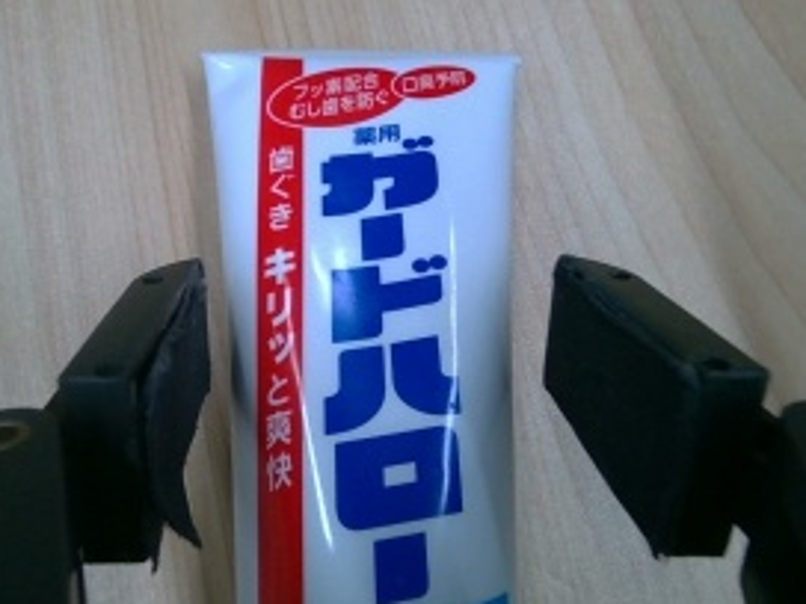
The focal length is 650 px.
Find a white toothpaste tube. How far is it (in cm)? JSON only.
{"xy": [380, 347], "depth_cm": 9.6}
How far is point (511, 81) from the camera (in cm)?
12.2
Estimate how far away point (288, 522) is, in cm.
8.8
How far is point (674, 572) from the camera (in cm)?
11.8
